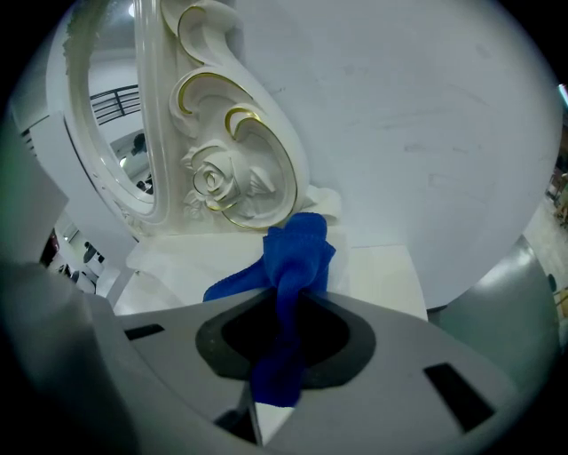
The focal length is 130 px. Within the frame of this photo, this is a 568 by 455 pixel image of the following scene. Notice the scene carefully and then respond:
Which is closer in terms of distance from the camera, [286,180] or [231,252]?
[286,180]

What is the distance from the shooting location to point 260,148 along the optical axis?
4.12 inches

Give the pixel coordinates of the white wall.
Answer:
(426, 134)

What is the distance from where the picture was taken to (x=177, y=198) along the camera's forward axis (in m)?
0.180

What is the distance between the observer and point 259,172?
119 millimetres

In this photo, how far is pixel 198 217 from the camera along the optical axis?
0.692ft

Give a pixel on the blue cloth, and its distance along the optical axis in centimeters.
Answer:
(288, 276), 9.6 centimeters

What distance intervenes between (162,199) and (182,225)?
72 millimetres

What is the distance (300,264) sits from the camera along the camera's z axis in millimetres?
98

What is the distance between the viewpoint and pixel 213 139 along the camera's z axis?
111 millimetres

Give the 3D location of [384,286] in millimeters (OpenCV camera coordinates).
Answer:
(147, 93, 164)

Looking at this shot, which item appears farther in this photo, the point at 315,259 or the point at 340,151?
the point at 340,151

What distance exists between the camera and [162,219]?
0.228m

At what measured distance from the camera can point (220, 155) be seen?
116 mm

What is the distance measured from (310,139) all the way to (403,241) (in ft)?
0.685

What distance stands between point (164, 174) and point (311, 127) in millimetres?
203

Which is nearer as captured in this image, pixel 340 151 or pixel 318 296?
pixel 318 296

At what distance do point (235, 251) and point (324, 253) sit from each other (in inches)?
5.27

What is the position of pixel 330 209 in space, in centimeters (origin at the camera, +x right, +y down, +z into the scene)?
(4.8, -1.7, 14.1)
